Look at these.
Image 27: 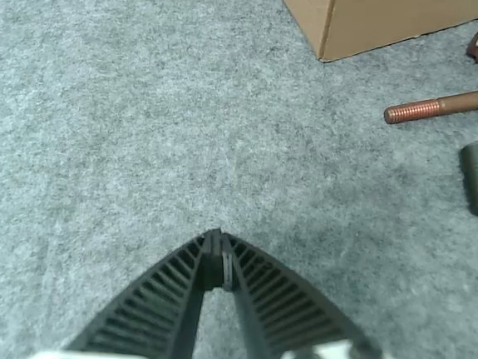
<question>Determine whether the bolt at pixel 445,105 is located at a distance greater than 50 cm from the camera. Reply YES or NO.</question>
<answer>NO</answer>
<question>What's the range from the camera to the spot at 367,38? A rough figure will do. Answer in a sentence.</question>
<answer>The depth is 23 cm.</answer>
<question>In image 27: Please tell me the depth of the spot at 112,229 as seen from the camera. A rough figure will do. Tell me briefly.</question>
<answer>Estimated at 19 cm.</answer>
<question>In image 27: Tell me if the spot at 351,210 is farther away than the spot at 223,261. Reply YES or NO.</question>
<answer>YES</answer>
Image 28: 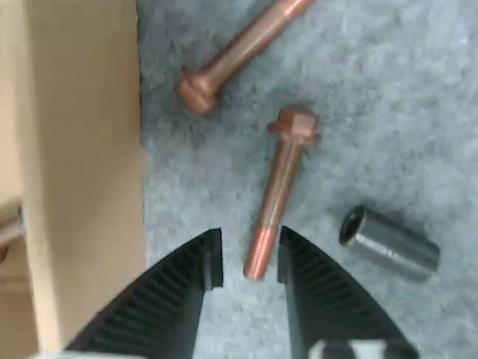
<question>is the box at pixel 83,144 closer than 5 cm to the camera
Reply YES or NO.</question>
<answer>NO</answer>
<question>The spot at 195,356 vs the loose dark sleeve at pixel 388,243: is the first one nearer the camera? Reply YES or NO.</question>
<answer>NO</answer>
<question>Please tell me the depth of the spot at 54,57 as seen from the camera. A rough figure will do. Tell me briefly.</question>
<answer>Somewhere near 9 cm.</answer>
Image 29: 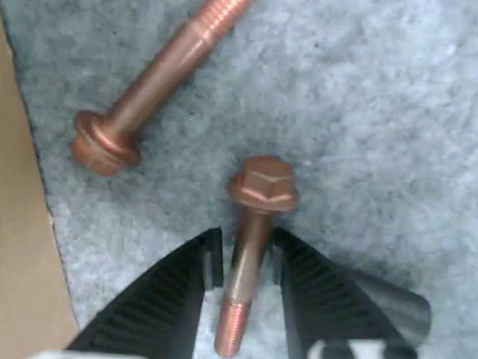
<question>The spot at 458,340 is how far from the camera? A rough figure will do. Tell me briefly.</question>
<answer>Depth: 13 cm.</answer>
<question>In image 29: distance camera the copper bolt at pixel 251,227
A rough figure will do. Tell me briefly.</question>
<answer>Close to 11 cm.</answer>
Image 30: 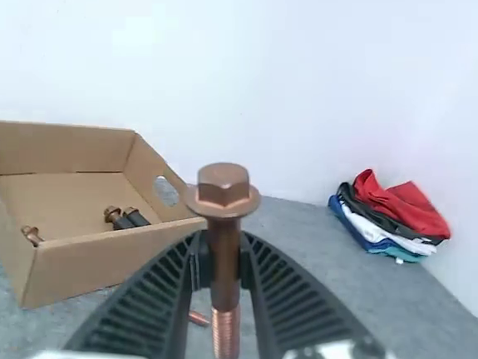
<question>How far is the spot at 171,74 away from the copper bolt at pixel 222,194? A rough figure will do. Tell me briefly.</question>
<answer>Just about 42 cm.</answer>
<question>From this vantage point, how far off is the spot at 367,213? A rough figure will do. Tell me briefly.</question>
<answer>68 cm, roughly.</answer>
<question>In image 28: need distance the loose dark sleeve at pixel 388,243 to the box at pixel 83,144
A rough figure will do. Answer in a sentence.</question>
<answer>The distance is about 11 cm.</answer>
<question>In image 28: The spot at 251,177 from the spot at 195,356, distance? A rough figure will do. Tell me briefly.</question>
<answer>About 10 cm, straight-line.</answer>
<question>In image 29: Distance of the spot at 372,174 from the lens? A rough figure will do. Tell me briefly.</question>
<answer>Estimated at 11 cm.</answer>
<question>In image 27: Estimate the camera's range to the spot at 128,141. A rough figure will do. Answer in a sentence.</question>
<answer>It's about 21 cm away.</answer>
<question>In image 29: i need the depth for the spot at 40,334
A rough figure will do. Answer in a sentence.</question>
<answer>Its depth is about 12 cm.</answer>
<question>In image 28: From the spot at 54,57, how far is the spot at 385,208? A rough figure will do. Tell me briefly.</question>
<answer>Straight line: 13 cm.</answer>
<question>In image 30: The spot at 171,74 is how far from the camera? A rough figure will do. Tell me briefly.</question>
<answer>Roughly 49 cm.</answer>
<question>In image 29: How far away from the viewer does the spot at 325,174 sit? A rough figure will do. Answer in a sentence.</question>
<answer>The depth is 11 cm.</answer>
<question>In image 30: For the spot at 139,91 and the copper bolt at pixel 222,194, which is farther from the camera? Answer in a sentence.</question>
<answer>The farther one is the spot at 139,91.</answer>
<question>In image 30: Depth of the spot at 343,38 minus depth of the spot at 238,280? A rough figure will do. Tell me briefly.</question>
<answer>Around 45 cm deeper.</answer>
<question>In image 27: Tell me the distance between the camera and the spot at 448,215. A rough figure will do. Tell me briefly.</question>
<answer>Somewhere near 18 cm.</answer>
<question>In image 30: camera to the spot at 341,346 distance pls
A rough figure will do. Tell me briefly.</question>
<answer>About 8 cm from the camera.</answer>
